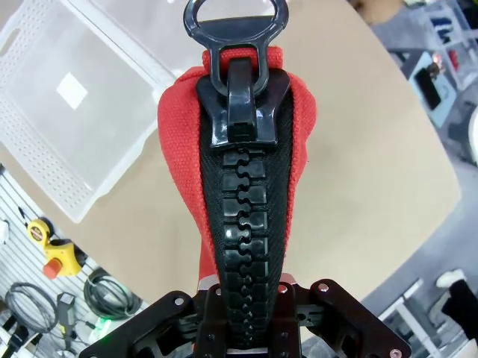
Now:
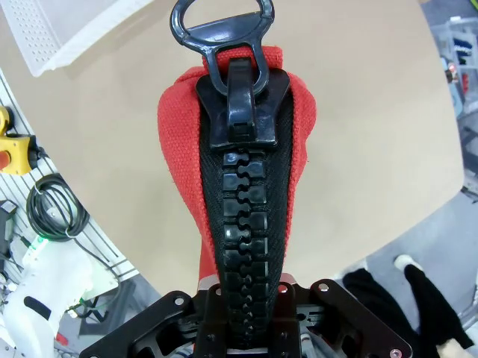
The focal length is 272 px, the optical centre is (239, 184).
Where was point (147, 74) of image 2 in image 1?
[165, 194]
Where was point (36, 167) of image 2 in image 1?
[85, 264]
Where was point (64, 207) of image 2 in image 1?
[119, 292]
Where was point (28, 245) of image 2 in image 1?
[93, 327]
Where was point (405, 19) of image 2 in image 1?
[375, 71]
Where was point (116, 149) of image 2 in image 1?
[157, 253]
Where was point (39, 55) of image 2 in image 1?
[71, 200]
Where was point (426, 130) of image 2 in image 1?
[414, 165]
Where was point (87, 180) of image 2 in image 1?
[138, 279]
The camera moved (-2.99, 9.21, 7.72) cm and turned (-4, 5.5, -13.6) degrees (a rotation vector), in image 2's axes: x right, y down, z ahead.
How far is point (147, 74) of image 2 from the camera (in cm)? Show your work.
Match in image 1: (165, 194)
Lens distortion: too large to triangulate
Estimated depth ≈ 30.4 cm
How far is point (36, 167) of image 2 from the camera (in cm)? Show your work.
Match in image 1: (85, 264)
Lens distortion: too large to triangulate
Estimated depth ≈ 46.3 cm
